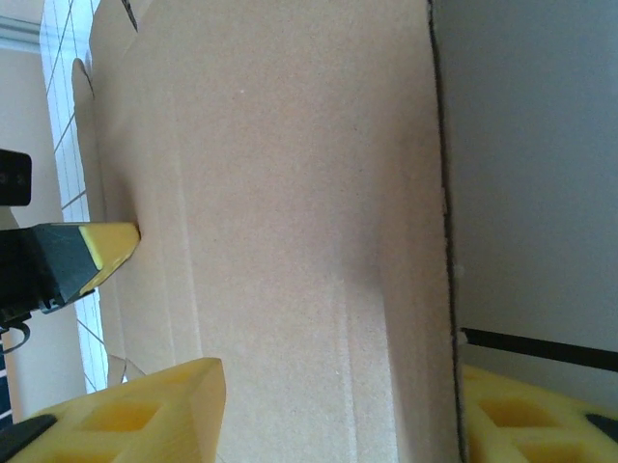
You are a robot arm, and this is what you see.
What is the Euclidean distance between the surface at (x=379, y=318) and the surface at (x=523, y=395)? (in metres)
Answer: Somewhere around 0.043 m.
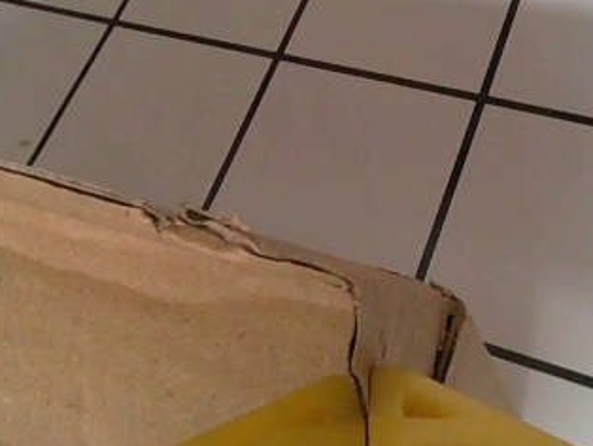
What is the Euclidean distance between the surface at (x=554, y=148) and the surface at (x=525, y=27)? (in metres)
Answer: Somewhere around 0.061 m.
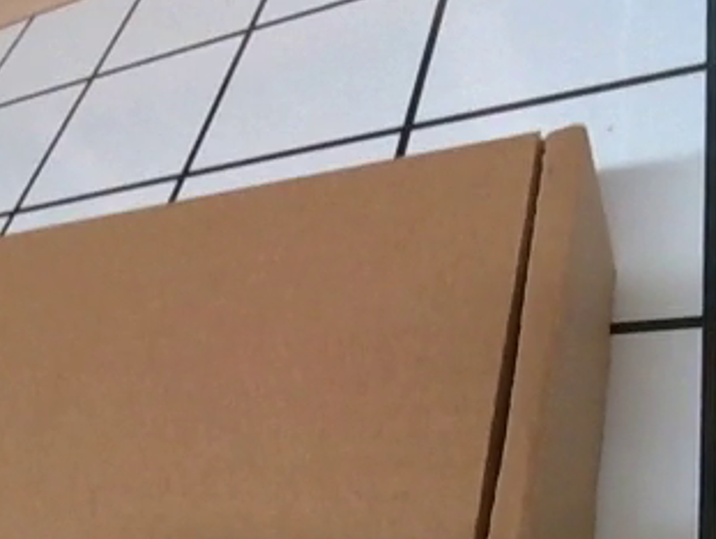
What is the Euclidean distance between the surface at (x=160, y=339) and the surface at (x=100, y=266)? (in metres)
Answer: Somewhere around 0.046 m.
